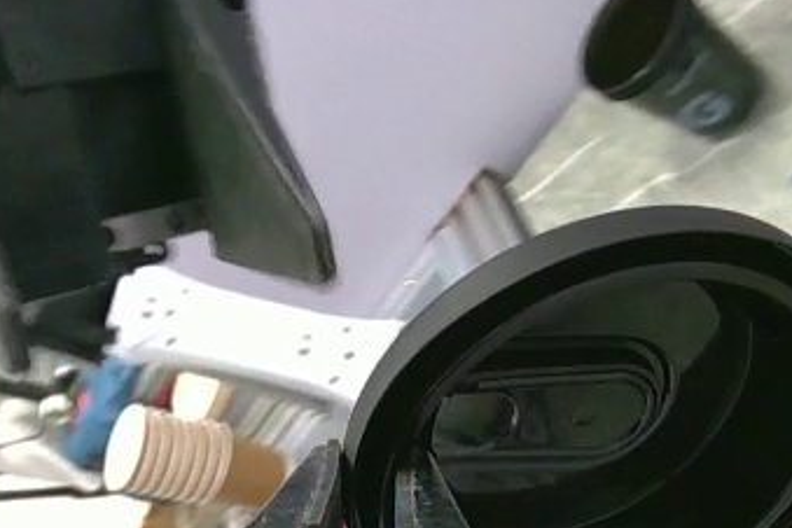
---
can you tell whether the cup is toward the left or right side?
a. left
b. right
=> b
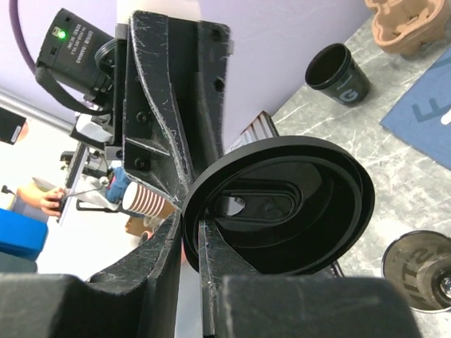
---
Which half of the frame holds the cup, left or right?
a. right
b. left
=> a
